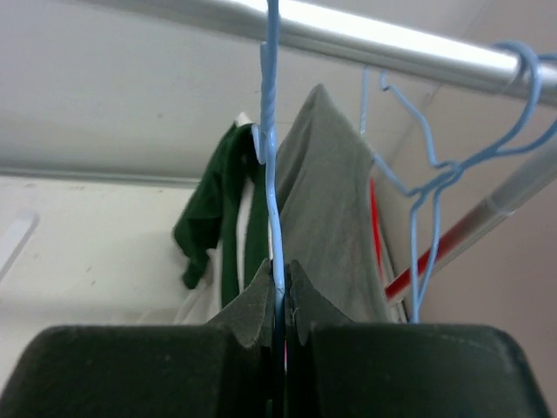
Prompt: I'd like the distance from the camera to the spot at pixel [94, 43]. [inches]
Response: 19.6 inches

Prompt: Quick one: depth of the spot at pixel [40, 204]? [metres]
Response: 0.621 metres

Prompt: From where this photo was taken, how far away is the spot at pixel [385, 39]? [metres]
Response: 0.142 metres

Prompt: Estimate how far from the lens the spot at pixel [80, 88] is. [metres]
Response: 0.554 metres

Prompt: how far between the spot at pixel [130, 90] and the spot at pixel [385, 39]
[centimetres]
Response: 53.3 centimetres

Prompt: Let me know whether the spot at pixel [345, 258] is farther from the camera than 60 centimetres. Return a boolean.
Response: false

